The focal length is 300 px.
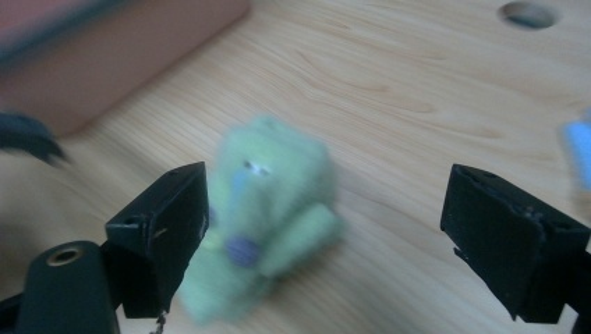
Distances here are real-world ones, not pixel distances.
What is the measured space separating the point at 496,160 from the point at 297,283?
0.161 m

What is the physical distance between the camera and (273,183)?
0.536ft

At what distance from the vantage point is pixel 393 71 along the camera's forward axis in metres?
0.269

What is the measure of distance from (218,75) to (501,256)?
0.875ft

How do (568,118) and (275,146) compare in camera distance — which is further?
(568,118)

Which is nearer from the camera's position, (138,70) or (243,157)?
(243,157)

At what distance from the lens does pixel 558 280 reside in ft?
0.209

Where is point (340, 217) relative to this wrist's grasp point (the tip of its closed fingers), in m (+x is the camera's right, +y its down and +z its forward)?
(0.021, 0.027, 0.085)

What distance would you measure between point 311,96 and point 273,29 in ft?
0.355

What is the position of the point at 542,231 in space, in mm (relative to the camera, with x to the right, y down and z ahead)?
(51, 13, 62)

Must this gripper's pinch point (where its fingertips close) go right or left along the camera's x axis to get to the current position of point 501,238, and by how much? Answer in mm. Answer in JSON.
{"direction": "right", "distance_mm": 40}

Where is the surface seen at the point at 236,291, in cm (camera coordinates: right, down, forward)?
(-3.1, 6.6, 16.0)

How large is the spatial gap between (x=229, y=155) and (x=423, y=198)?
5.06 inches

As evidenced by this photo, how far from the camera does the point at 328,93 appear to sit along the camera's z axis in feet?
0.852

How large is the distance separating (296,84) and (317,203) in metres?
0.132

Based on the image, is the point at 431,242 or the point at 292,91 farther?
the point at 292,91

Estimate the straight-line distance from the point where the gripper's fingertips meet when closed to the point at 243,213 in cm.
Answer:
6.0

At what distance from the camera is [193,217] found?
0.083 meters

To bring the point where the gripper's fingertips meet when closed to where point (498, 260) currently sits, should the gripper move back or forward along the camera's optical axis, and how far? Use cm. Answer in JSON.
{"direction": "back", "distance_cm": 4.0}

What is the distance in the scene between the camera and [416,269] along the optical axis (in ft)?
0.579

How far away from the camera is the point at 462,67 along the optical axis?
0.870ft

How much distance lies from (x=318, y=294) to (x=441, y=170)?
0.119m

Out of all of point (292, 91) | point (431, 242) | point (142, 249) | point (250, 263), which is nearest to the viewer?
point (142, 249)

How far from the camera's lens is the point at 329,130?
0.238 meters

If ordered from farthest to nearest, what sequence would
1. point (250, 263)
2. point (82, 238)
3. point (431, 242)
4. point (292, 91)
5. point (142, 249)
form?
1. point (292, 91)
2. point (82, 238)
3. point (431, 242)
4. point (250, 263)
5. point (142, 249)

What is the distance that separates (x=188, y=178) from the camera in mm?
81

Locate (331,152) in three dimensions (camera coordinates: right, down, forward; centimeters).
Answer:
(2.7, -1.1, 22.7)
